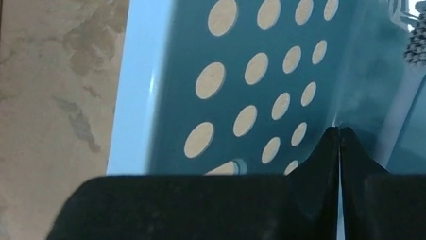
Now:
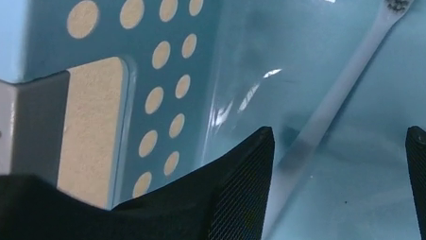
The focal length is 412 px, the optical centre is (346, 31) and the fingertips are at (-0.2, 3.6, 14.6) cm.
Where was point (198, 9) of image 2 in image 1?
[311, 97]
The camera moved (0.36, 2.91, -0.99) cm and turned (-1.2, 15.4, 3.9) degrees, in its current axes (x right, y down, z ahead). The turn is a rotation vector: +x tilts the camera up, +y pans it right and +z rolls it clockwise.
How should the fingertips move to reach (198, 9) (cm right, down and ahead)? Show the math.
In image 1: (311, 97)
Lens distortion: small
Corrected for the turn = (311, 97) rotated by (1.2, -15.4, -3.9) degrees = (199, 98)
Shift in y = 98 - 9 = 89 px
Pixels from centre = 98 - 31 = 67 px
Depth = (focal length · move down - pixels from centre · move ahead) / shift = (412 · 2.91 - 67 · (-0.99)) / 89 = (1198.92 - (-66.33)) / 89 = 1265.25 / 89 = 14.2 cm
Right of the camera = (x - centre x) · depth / focal length = (198 - 346) · 14.2 / 412 = -5.1 cm
Down from the camera = (y - centre y) · depth / focal length = (9 - 31) · 14.2 / 412 = -0.8 cm
From the fingertips = (right, down, depth) - fingertips = (-5.1, -0.8, 14.2) - (-0.2, 3.6, 14.6) = (-4.9, -4.4, -0.4) cm
Between the fingers? no
